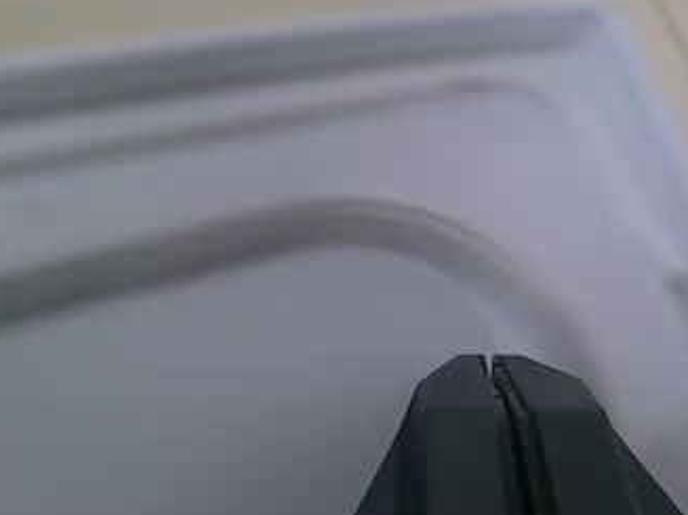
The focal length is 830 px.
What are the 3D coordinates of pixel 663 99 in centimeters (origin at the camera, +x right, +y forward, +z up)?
(6.0, 15.4, 3.0)

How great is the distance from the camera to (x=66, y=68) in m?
0.104

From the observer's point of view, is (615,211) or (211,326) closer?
(211,326)

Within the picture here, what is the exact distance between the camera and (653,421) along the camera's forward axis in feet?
0.387

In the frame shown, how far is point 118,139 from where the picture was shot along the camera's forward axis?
104 mm

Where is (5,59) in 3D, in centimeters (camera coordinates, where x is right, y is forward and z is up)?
(-3.9, 10.1, 2.3)

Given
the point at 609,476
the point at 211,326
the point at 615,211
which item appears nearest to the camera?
the point at 609,476

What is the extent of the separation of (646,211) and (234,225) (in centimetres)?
7.2

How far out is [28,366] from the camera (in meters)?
0.089

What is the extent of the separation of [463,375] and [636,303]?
55 mm

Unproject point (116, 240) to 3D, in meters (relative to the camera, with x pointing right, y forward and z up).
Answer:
(-0.026, 0.098, 0.002)

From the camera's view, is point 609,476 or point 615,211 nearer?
point 609,476

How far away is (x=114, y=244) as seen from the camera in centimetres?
9.8

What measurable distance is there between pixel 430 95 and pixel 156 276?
5.2 centimetres

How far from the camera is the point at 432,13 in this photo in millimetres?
134

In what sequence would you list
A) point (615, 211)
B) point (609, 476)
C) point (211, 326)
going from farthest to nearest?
1. point (615, 211)
2. point (211, 326)
3. point (609, 476)

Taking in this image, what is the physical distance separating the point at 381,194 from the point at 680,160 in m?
0.065

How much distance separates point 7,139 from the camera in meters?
0.099

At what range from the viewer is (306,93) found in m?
0.118

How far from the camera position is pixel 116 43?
0.108 metres

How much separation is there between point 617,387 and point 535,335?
0.050ft

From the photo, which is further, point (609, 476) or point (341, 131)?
point (341, 131)

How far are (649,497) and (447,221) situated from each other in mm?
58
